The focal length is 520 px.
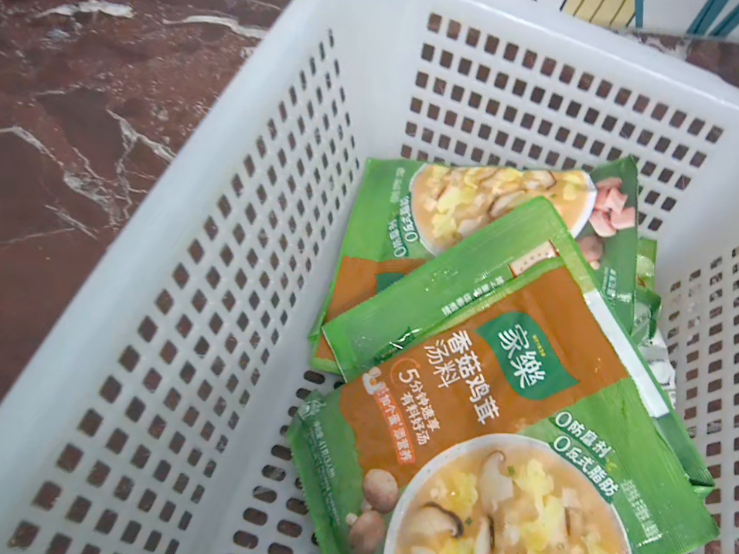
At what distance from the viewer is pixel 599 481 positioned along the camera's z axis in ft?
0.643

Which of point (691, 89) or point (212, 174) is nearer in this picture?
point (212, 174)

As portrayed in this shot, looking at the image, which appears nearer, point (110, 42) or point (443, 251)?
point (443, 251)

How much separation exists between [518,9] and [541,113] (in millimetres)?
49

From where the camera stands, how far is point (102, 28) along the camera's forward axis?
0.387m

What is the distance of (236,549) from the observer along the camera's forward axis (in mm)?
222

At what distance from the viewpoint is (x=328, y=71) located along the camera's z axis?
0.267 m

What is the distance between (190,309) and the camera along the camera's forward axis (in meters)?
0.197

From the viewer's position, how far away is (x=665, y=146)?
27.6 cm

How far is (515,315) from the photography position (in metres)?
0.239

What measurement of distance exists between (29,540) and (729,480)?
0.253 metres

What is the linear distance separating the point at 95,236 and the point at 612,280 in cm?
27.1

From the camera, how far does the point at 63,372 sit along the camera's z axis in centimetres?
15.5

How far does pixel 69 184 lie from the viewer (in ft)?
1.050

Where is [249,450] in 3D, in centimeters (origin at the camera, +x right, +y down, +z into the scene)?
(-5.4, 7.6, 24.2)

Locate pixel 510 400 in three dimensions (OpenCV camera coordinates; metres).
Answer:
(0.065, 0.053, 0.224)

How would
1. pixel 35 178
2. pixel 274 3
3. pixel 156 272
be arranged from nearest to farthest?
1. pixel 156 272
2. pixel 35 178
3. pixel 274 3

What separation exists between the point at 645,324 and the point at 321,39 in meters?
0.201

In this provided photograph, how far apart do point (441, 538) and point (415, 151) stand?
8.22 inches

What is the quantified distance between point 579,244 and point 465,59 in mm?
113

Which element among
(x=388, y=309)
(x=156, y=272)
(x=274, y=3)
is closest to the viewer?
(x=156, y=272)

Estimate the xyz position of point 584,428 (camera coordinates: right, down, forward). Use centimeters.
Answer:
(9.3, 6.1, 20.8)
